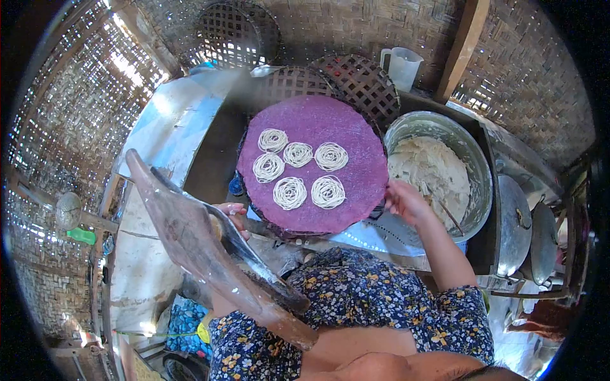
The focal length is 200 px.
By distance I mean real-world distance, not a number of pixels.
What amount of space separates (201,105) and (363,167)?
0.57 m

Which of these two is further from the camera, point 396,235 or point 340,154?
point 396,235

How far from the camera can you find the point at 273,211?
435 millimetres

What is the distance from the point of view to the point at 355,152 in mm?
458

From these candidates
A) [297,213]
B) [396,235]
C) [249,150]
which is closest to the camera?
[297,213]

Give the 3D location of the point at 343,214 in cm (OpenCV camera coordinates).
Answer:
(8.2, 4.8, 40.6)

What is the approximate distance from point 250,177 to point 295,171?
0.11m

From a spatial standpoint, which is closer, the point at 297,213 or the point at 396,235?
the point at 297,213

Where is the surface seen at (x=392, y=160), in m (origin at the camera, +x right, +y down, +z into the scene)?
(0.307, -0.108, 0.632)

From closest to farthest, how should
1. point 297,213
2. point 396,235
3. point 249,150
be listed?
1. point 297,213
2. point 249,150
3. point 396,235

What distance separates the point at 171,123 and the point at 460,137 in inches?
41.53

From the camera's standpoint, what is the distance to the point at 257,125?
20.35 inches

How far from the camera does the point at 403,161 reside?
2.074ft

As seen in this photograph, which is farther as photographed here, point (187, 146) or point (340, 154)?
point (187, 146)

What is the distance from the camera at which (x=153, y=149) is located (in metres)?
0.55

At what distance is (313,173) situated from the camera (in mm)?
459

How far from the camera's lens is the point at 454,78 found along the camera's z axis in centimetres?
44.3

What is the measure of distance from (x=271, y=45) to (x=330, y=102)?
469 mm

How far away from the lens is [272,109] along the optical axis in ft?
1.73

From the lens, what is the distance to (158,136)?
565mm

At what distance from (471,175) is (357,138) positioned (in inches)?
18.66

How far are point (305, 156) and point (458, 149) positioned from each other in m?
0.57

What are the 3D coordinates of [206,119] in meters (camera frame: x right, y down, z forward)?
(-0.309, -0.228, 0.529)
